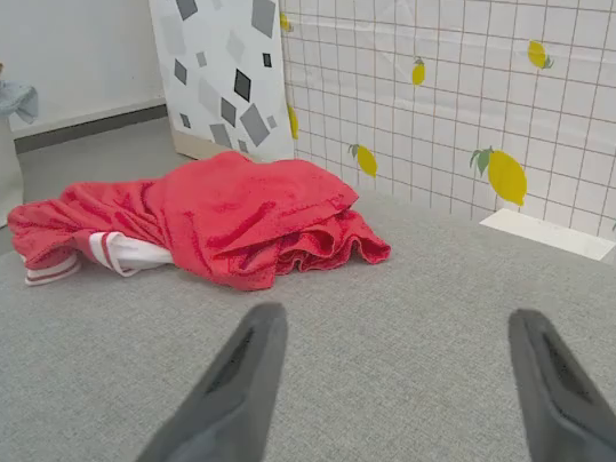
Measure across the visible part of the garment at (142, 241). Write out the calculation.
Real size ≈ 24.7 cm
Opposite edges: (26, 267), (356, 196)
Size in pixels = √((356 − 26)² + (267 − 196)²) = 338 px
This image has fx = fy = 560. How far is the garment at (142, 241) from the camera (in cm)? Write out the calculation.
Distance from the camera = focal length × real size ÷ size in pixels = 560 × 24.7 ÷ 338 = 40.9 cm
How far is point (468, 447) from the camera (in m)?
0.260
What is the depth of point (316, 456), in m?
0.259
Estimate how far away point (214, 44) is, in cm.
136.2
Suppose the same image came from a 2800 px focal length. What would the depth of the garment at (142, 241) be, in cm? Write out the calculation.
Distance from the camera = focal length × real size ÷ size in pixels = 2800 × 24.7 ÷ 338 = 204.6 cm
